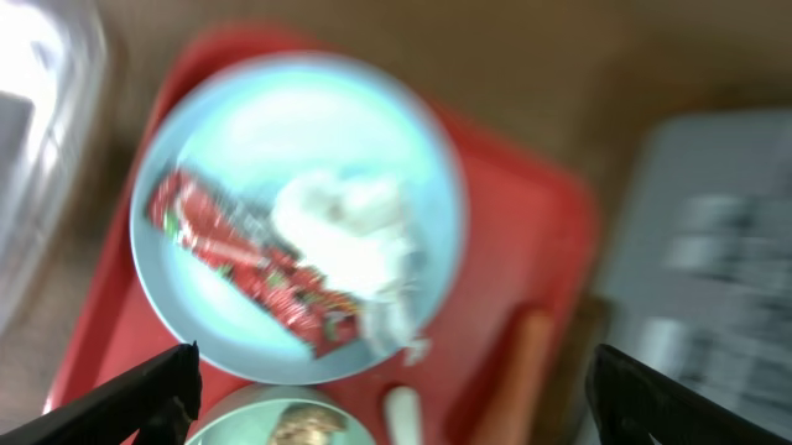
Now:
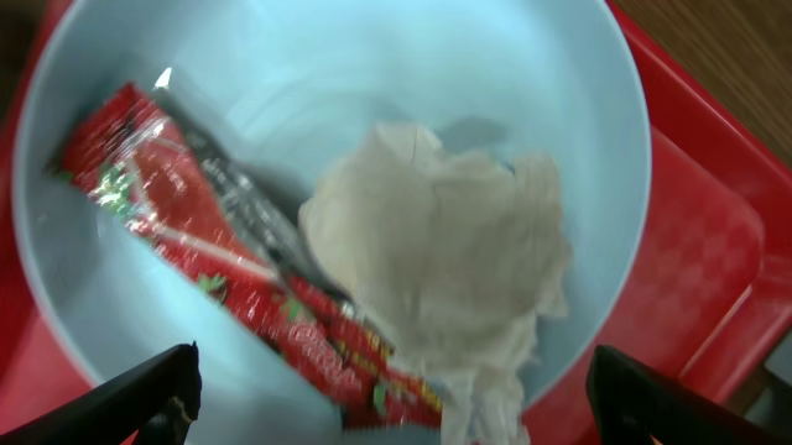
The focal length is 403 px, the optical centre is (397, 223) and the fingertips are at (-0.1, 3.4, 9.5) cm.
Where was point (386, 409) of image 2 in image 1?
[336, 338]
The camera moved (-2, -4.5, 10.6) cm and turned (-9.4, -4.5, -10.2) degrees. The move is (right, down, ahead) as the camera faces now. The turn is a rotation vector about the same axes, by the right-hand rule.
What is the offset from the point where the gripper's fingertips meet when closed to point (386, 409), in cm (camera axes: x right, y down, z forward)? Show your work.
Same point in image 1: (336, 338)
Lens distortion: small
Without the rotation = (336, 338) rotated by (9.4, 4.5, 10.2) degrees = (356, 259)
Shift in y = 259 - 409 = -150 px
Pixels from centre = 259 - 223 = 36 px
Depth = (focal length * move down - pixels from centre * move ahead) / shift = (403 * (-4.5) - 36 * 10.6) / (-150) = (-1813.5 - 381.6) / (-150) = -2195.1 / (-150) = 14.6 cm
Right of the camera = (x - centre x) * depth / focal length = (386 - 397) * 14.6 / 403 = -0.4 cm
Down from the camera = (y - centre y) * depth / focal length = (409 - 223) * 14.6 / 403 = 6.7 cm
Offset = (right, down, depth) - fingertips = (-0.4, 6.7, 14.6) - (-0.1, 3.4, 9.5) = (-0.3, 3.3, 5.1) cm
If I closed now, would that point be between the fingertips? no
